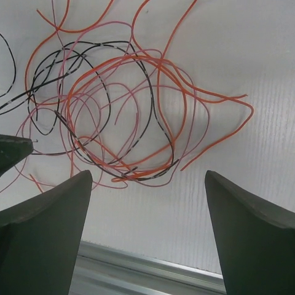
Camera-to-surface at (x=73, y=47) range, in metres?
0.265 m

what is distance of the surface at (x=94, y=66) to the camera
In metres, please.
0.261 m

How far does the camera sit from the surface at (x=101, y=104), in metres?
0.266 m

